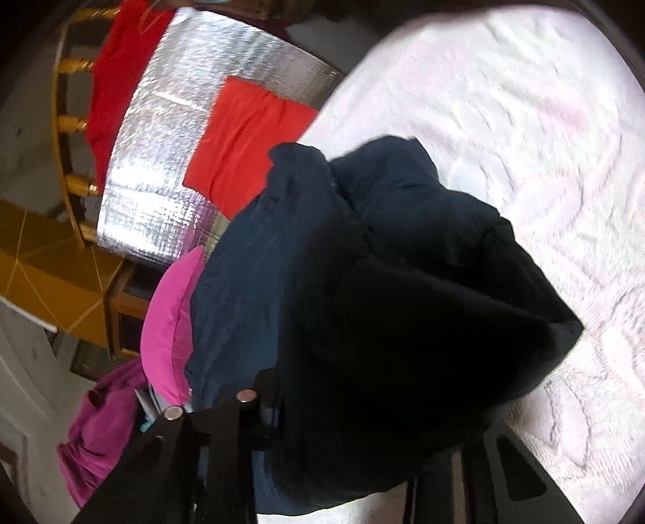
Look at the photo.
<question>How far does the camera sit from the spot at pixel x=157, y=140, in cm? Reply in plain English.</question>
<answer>The depth of the spot at pixel x=157, y=140 is 61.8 cm.</answer>
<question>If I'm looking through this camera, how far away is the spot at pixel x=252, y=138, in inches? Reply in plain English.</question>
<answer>The z-distance from the camera to the spot at pixel x=252, y=138 is 23.2 in.</answer>
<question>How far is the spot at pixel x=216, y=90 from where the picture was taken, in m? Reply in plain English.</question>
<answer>The depth of the spot at pixel x=216, y=90 is 0.584 m.</answer>
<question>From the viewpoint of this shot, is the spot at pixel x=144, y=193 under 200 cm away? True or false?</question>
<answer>True</answer>
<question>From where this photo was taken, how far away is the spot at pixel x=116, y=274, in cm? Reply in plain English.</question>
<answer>The spot at pixel x=116, y=274 is at a depth of 77.4 cm.</answer>
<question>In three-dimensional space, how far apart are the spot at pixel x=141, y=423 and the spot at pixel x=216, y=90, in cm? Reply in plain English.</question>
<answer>The 3D distance between the spot at pixel x=141, y=423 and the spot at pixel x=216, y=90 comes to 116.4 cm.</answer>
